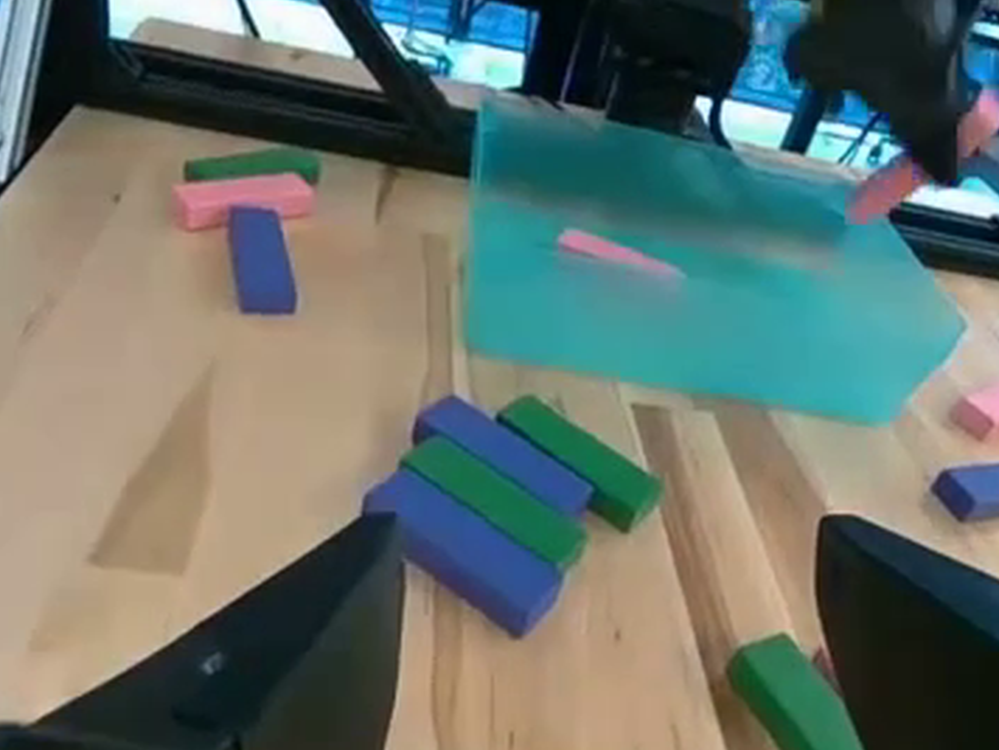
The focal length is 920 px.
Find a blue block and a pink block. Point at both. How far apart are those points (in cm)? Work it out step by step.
Blue block: pixel (458, 546), depth ≈ 32.5 cm
Pink block: pixel (265, 192), depth ≈ 49.4 cm
Offset across the image ≈ 20.4 cm
Depth offset = 49.4 − 32.5 = 16.9 cm
Total distance = √(offset across the image² + depth offset²) = √(20.4² + 16.9²) = 26.5 cm
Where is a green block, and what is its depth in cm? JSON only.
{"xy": [795, 703], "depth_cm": 30.5}
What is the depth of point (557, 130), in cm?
56.0
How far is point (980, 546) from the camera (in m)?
0.425
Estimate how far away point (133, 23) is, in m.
0.646
